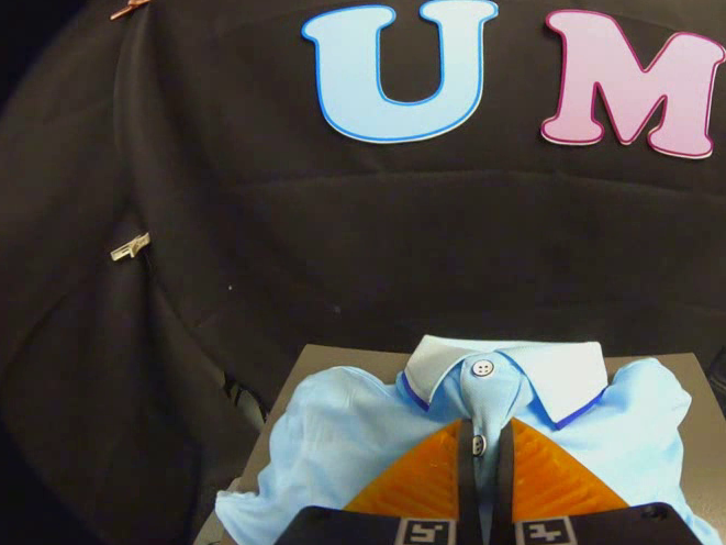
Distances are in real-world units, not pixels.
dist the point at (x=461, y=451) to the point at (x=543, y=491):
0.038 m
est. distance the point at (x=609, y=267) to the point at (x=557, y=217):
0.188 m
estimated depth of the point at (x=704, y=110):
0.377 m
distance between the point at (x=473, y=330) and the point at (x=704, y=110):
0.765 m
